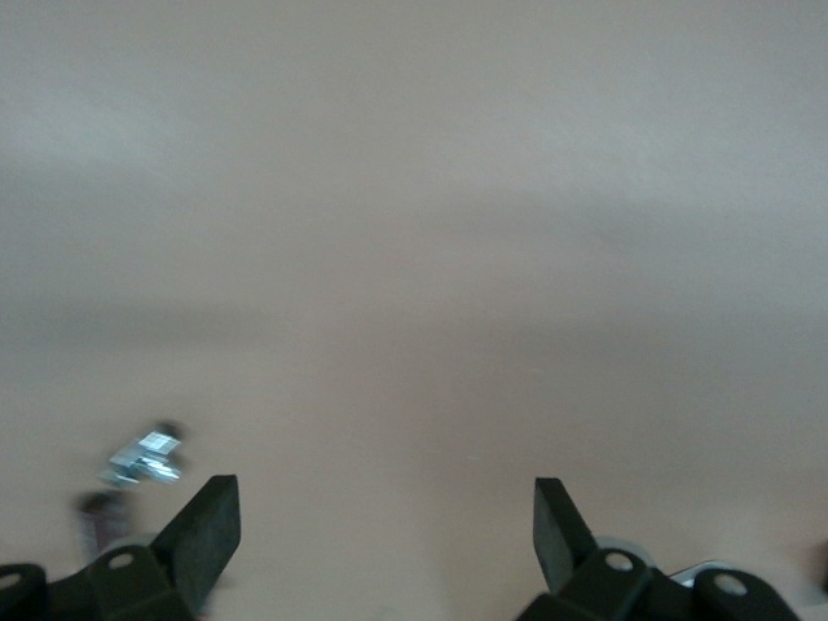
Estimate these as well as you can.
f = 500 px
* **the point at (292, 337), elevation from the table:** 0.000 metres
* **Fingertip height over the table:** 0.239 metres
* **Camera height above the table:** 0.381 metres
